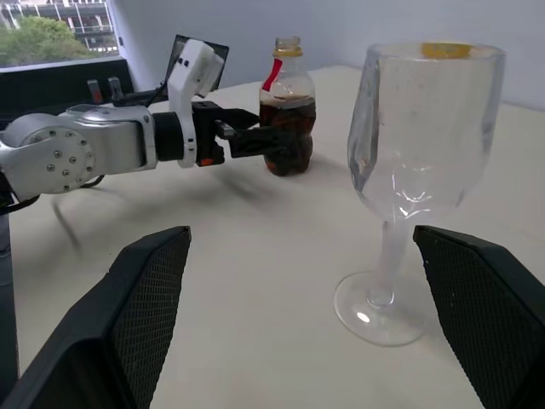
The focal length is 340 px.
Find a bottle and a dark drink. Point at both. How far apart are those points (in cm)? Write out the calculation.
Bottle: pixel (286, 93), depth ≈ 37.1 cm
Dark drink: pixel (290, 112), depth ≈ 37.5 cm
Gap across the image ≈ 2.1 cm
Depth gap = 37.5 − 37.1 = 0.4 cm
Distance = √(gap across the image² + depth gap²) = √(2.1² + 0.4²) = 2.1 cm
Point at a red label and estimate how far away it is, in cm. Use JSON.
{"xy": [277, 66], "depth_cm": 37.2}
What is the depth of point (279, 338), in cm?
23.3
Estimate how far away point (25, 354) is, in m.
0.233
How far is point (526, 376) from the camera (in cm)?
6.1
